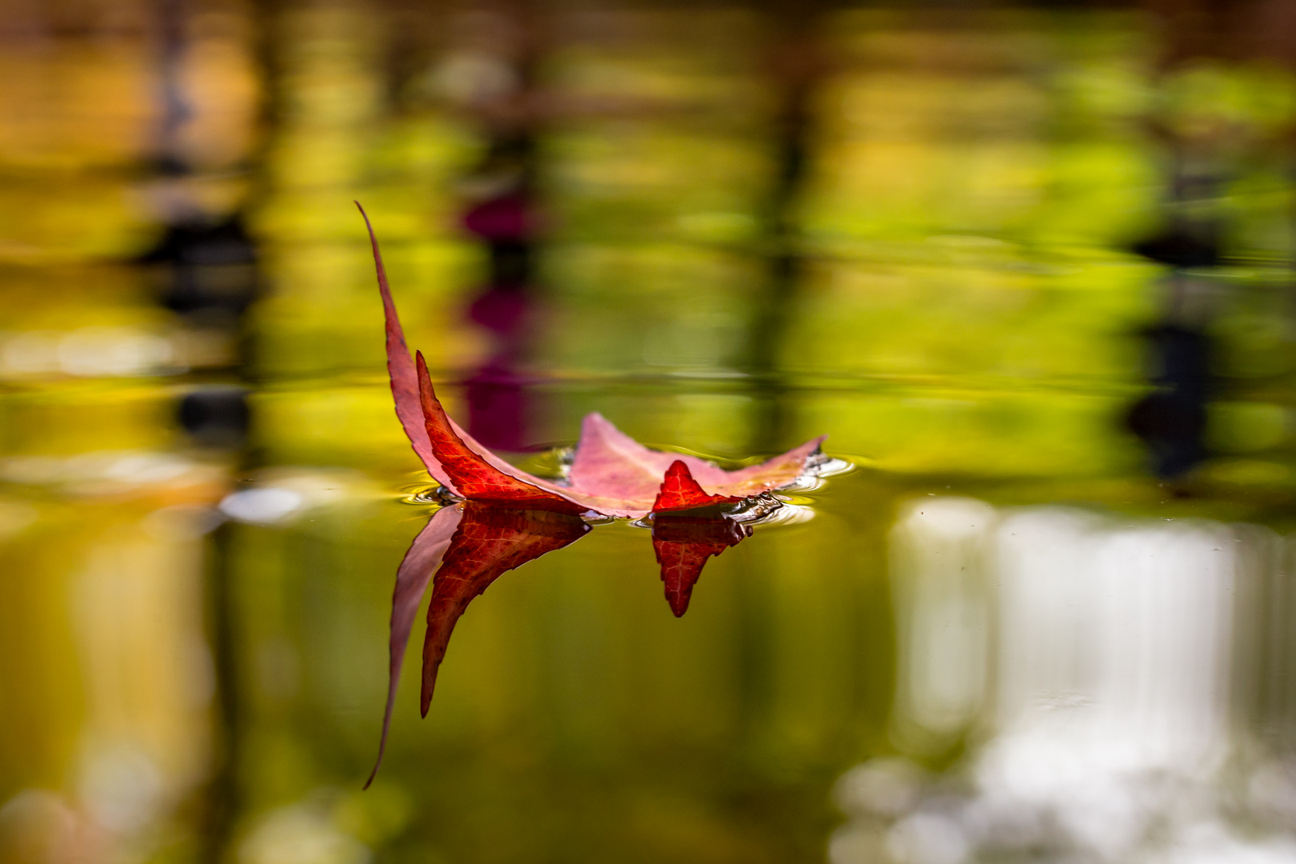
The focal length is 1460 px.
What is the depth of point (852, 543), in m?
0.29
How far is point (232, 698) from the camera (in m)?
0.25
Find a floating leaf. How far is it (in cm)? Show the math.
Pixel: (594, 460)
Endpoints: (395, 402), (788, 483)
Span in the image = √((788 - 395)² + (483 - 402)²) = 401 px
Actual span ≈ 8.5 cm
Depth = focal length · actual span / span in the image = 1460 · 8.5 / 401 = 30.9 cm
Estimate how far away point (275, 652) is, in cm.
25.9
